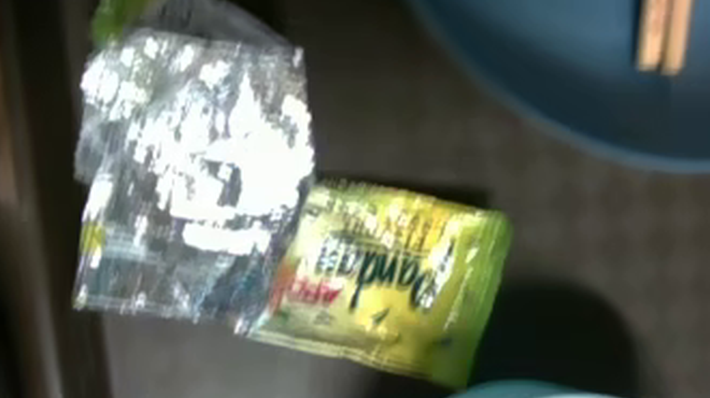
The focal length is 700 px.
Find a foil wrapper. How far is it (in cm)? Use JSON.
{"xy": [194, 151], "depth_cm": 19.3}
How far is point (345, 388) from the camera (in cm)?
22.9
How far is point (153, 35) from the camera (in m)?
0.169
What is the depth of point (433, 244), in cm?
22.0
